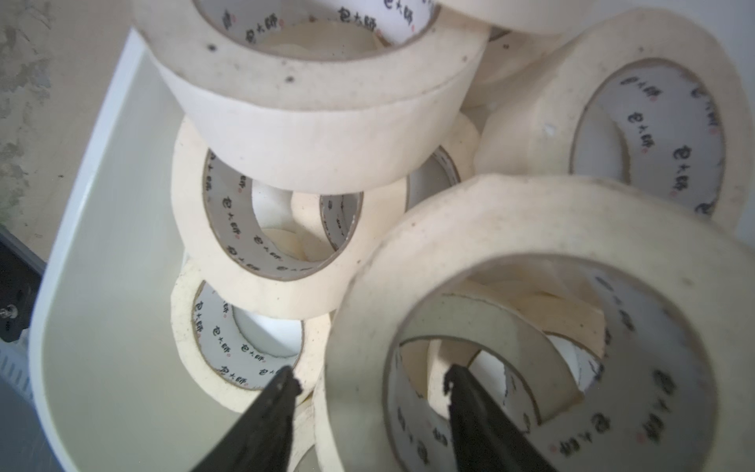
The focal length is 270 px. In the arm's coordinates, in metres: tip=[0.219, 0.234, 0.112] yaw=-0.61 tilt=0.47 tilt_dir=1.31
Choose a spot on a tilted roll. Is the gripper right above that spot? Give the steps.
Tilted roll: pixel (511, 229)
Going straight down, the gripper lands at: (374, 385)
Error right in the picture: about 0.038 m
Error up in the picture: about 0.052 m
Picture right, in the arm's axes = (cos(yaw), sin(yaw)) = (cos(-0.61), sin(-0.61)) = (0.820, -0.573)
Picture up, in the arm's axes = (-sin(yaw), cos(yaw)) = (0.573, 0.820)
Move = error right * picture right + error up * picture up = 0.038 * (0.820, -0.573) + 0.052 * (0.573, 0.820) = (0.061, 0.021) m
Target = tip + move = (0.219, 0.234) + (0.061, 0.021) = (0.280, 0.255) m
Distance to move = sqrt(0.061^2 + 0.021^2) = 0.065 m
Lined up (within 0.02 m)? 0.065 >= 0.02, so no
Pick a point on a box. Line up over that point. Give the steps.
Box: pixel (102, 142)
Going straight down, the gripper lands at: (374, 385)
Error right in the picture: about -0.128 m
Error up in the picture: about 0.087 m
Picture right, in the arm's axes = (cos(yaw), sin(yaw)) = (cos(-0.61), sin(-0.61)) = (0.820, -0.573)
Picture up, in the arm's axes = (-sin(yaw), cos(yaw)) = (0.573, 0.820)
Move = error right * picture right + error up * picture up = -0.128 * (0.820, -0.573) + 0.087 * (0.573, 0.820) = (-0.055, 0.145) m
Target = tip + move = (0.219, 0.234) + (-0.055, 0.145) = (0.164, 0.379) m
Distance to move = sqrt((-0.055)^2 + 0.145^2) = 0.155 m
Already lined up (within 0.02 m)? 0.155 >= 0.02, so no
